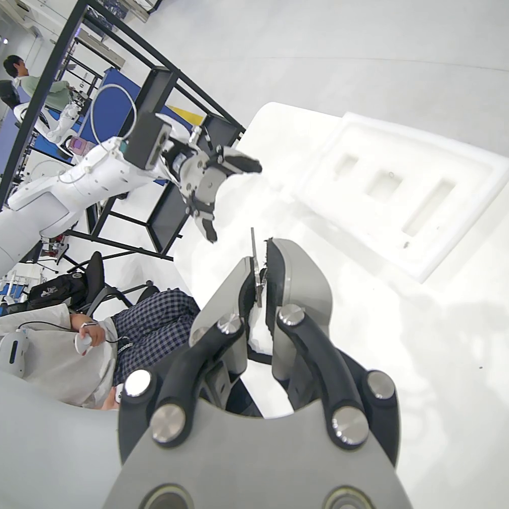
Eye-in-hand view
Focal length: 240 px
Side to side, the width of the white foam tray is about 20.4 cm.
The white foam tray sits 38.3 cm from the camera.
